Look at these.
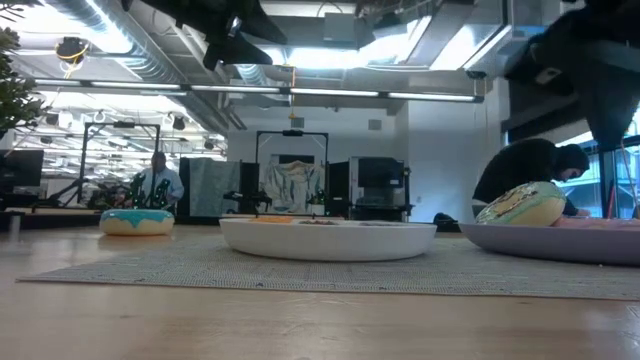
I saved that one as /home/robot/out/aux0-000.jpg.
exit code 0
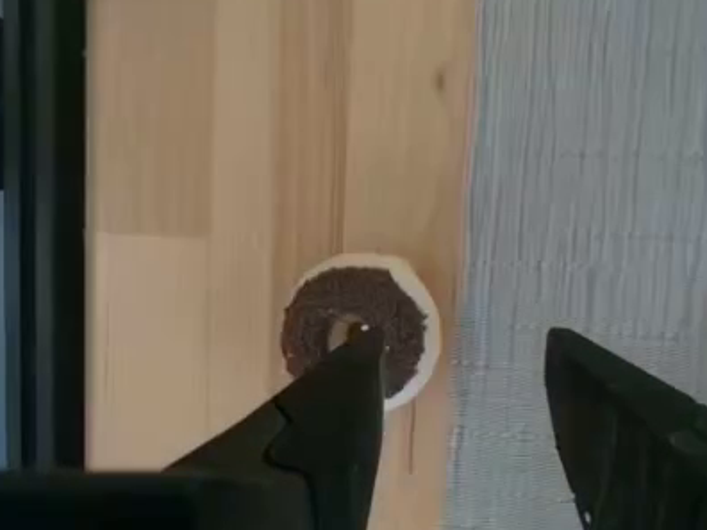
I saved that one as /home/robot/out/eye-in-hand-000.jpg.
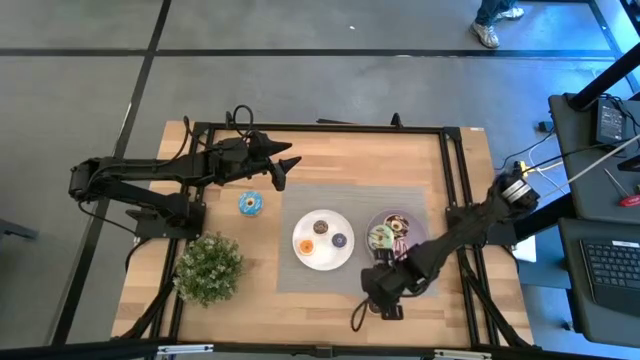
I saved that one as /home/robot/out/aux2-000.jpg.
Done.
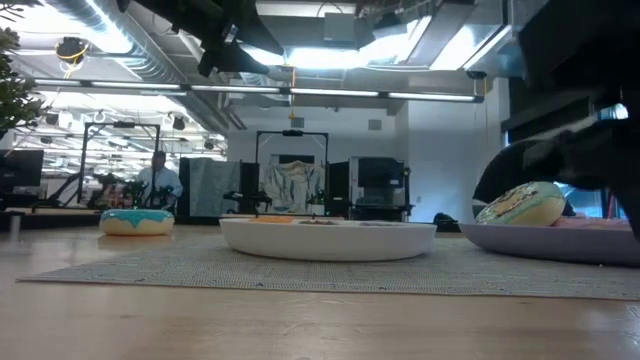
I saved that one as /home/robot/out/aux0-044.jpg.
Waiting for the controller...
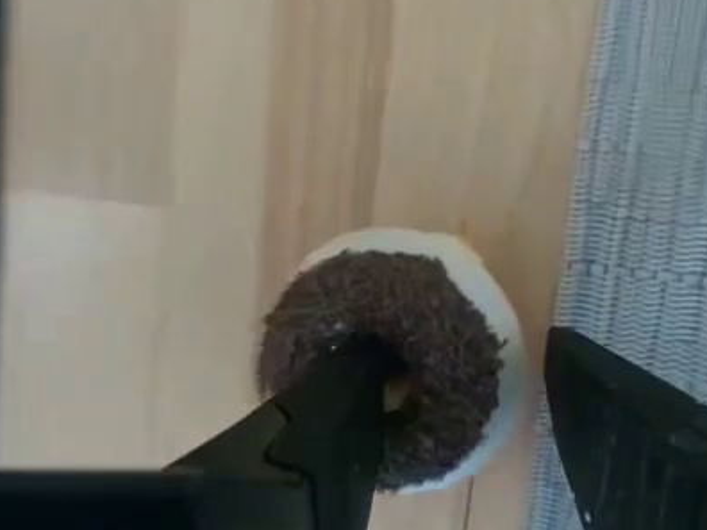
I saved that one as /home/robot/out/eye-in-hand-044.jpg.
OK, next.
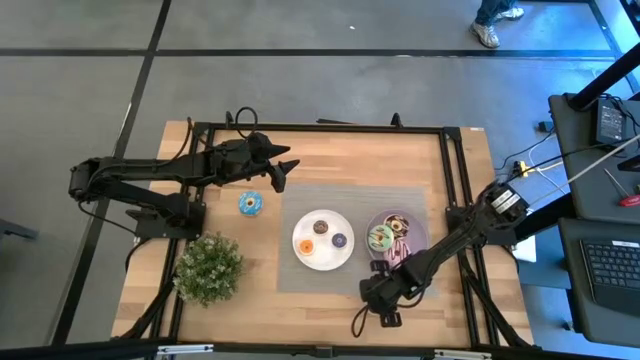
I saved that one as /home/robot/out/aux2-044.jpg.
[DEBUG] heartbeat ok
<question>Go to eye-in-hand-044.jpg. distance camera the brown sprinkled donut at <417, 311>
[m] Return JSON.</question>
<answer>{"result_m": 0.096}</answer>
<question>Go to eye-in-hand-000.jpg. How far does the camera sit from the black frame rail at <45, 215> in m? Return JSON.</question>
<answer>{"result_m": 0.208}</answer>
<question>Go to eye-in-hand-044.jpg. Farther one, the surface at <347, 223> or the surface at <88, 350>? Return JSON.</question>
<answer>{"result": "surface at <88, 350>"}</answer>
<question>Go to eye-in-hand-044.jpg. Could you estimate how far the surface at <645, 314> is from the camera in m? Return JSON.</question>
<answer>{"result_m": 0.097}</answer>
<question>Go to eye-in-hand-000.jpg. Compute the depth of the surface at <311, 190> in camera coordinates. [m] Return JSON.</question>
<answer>{"result_m": 0.188}</answer>
